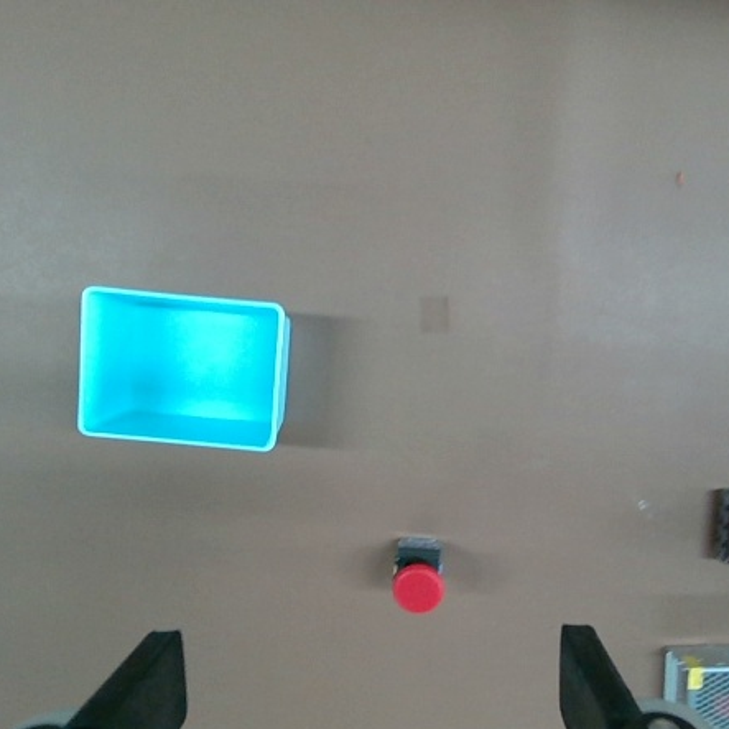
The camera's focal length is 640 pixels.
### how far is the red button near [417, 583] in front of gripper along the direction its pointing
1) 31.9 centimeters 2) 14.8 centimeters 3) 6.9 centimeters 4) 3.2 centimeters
1) 31.9 centimeters

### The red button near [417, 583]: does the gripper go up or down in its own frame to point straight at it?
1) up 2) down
2) down

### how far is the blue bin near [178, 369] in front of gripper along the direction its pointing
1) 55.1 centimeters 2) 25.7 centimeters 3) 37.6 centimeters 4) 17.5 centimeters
3) 37.6 centimeters

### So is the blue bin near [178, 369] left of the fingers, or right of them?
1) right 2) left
2) left

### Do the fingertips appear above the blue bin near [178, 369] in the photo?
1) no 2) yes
1) no

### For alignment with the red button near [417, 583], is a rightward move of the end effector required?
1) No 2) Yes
2) Yes

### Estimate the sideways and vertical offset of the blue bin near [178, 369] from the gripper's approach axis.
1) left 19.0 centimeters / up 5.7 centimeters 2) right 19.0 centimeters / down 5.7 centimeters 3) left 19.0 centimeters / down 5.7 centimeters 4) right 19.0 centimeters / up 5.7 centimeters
1) left 19.0 centimeters / up 5.7 centimeters

